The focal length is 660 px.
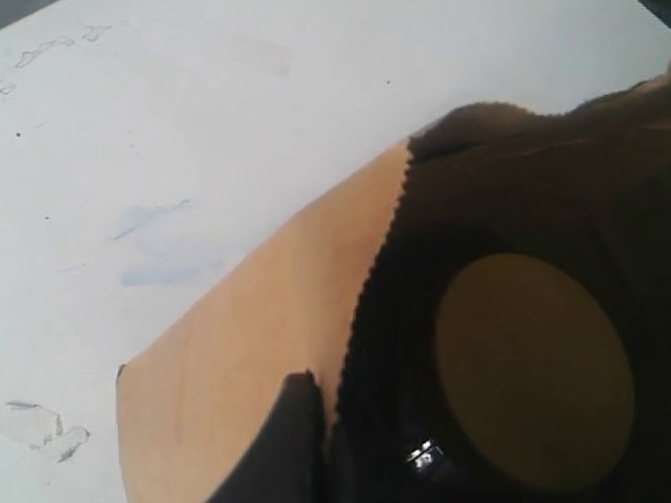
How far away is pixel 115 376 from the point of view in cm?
38.4

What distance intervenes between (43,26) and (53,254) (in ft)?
0.582

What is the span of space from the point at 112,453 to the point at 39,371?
0.063 m

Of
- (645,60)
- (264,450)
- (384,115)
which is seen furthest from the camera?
(645,60)

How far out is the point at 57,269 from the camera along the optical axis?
40.0 cm

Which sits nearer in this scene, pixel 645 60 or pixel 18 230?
pixel 18 230

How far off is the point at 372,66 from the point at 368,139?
7.1 cm

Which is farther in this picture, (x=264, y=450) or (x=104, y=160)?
(x=104, y=160)

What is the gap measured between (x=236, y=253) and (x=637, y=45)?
442 millimetres

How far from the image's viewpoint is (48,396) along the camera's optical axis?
371mm

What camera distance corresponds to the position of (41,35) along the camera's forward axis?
0.463 m

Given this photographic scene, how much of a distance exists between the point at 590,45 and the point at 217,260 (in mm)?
407

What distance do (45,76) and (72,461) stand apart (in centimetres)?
25.7

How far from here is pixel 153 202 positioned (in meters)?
0.435

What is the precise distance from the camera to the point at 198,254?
428mm

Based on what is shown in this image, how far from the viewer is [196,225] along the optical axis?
0.436 meters

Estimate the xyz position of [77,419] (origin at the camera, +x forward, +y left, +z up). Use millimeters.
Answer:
(371, 144, -94)

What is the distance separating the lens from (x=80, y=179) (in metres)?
0.428

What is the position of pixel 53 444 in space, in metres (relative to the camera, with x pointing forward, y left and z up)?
(0.363, 0.154, -0.105)

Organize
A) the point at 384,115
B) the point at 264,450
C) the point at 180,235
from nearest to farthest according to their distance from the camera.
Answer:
the point at 264,450 → the point at 180,235 → the point at 384,115

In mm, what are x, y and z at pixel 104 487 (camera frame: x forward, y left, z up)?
(360, 125, -127)

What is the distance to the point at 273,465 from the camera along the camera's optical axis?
0.085 meters

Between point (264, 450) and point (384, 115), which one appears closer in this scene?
point (264, 450)
